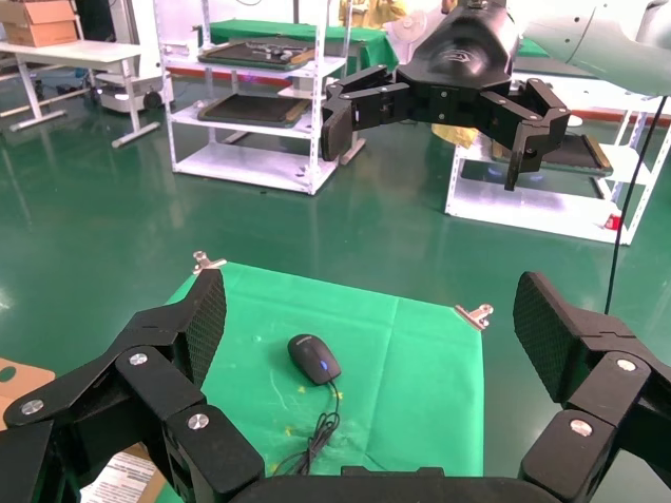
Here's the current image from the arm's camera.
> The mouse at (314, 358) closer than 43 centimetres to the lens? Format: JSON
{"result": false}
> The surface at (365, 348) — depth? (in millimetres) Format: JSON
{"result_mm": 801}
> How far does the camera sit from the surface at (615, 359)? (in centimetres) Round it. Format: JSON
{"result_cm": 10}
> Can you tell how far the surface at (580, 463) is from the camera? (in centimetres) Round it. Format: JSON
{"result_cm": 8}
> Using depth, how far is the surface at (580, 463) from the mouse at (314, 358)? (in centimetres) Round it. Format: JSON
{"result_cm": 68}
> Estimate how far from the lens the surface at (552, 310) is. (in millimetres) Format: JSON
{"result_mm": 129}
